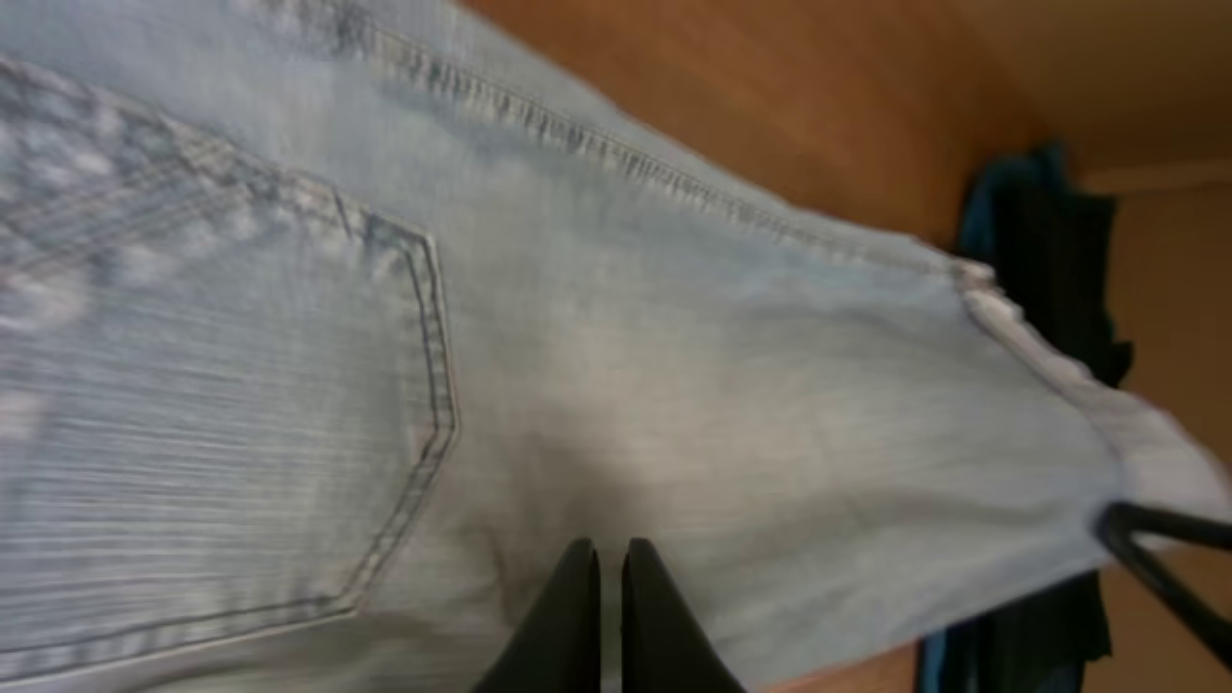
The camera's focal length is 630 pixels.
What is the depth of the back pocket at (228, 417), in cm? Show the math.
Real size: about 13.4 cm
Edges: (228, 145), (228, 638)
Size in the image = 638 - 145 = 493 px
Depth = focal length * real size / size in the image = 630 * 13.4 / 493 = 17.1 cm
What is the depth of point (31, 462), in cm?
14.5
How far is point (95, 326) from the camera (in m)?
0.152
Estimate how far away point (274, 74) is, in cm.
17.9
